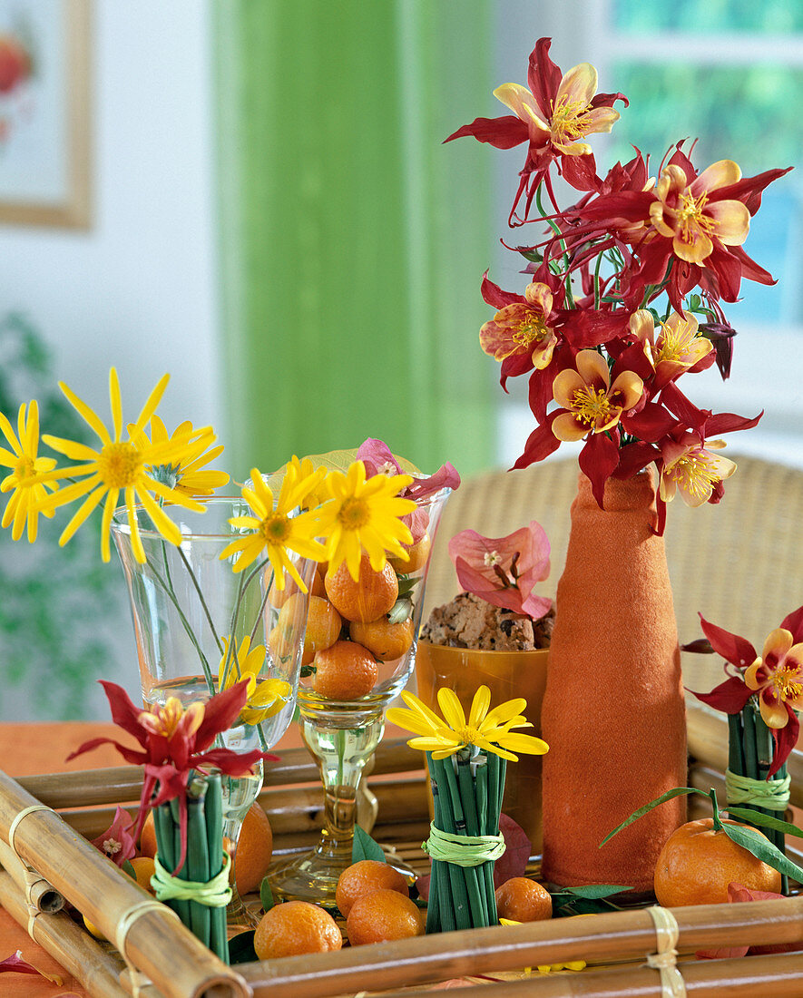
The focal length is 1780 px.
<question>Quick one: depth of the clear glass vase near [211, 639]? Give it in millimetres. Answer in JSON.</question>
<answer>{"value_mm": 792}</answer>
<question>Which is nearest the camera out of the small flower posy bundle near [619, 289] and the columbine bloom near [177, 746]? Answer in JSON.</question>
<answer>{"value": "columbine bloom"}</answer>
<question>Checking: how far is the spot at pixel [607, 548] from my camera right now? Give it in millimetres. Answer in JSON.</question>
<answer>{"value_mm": 851}</answer>
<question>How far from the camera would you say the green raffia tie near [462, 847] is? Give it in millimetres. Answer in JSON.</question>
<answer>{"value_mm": 767}</answer>
